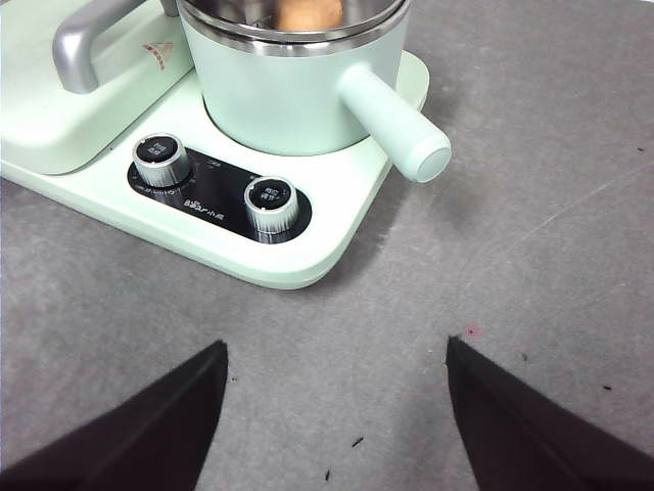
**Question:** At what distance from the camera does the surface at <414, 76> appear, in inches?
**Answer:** About 15.5 in

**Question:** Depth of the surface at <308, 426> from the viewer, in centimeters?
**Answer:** About 28.1 cm

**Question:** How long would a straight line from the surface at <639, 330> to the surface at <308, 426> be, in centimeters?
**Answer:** About 23.6 cm

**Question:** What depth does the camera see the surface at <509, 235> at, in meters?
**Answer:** About 0.367 m

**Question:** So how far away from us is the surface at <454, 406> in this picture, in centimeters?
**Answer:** About 11.4 cm

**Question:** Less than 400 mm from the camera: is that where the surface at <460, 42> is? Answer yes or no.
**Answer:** No

